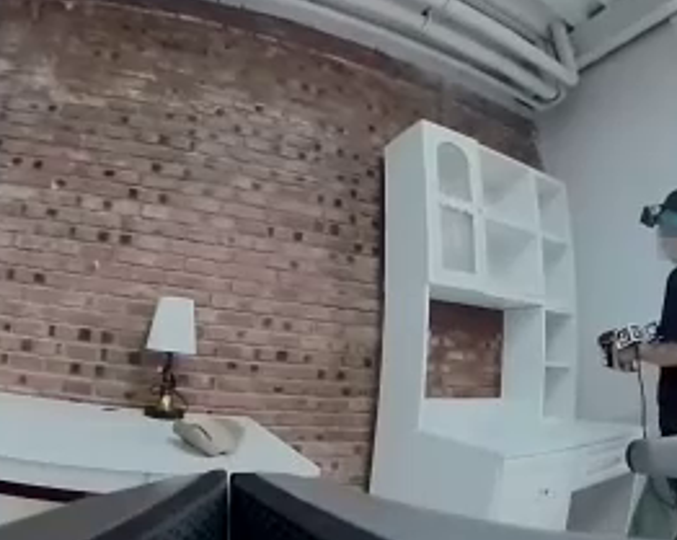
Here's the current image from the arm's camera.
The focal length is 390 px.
Prompt: I'd like the distance from the camera to the surface at (104, 466). Answer in cm.
Response: 56.8 cm.

Prompt: I'd like the distance from the camera to the surface at (357, 223). Answer in cm.
Response: 167.0 cm.

Prompt: I'd like the distance from the camera to the surface at (445, 164). Answer in cm.
Response: 160.0 cm.

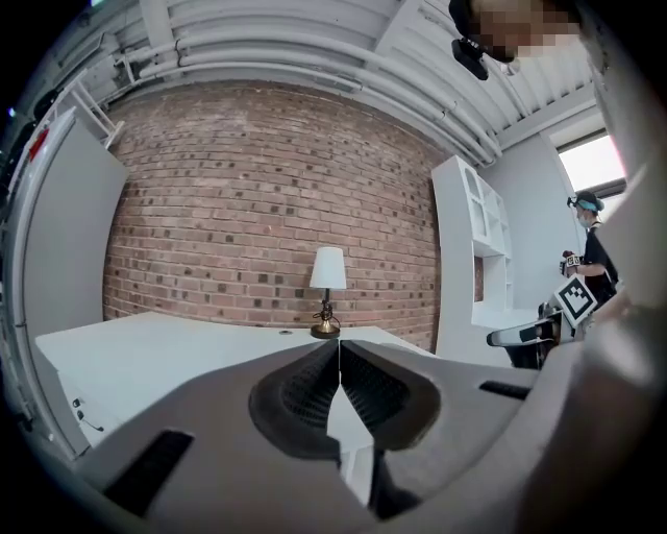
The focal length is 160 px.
Prompt: I'd like the distance from the camera to the surface at (202, 183). Answer in cm.
Response: 61.4 cm.

Prompt: I'd like the distance from the camera to the surface at (449, 270). Answer in cm.
Response: 90.2 cm.

Prompt: I'd like the distance from the camera to the surface at (395, 220). Answer in cm.
Response: 95.3 cm.

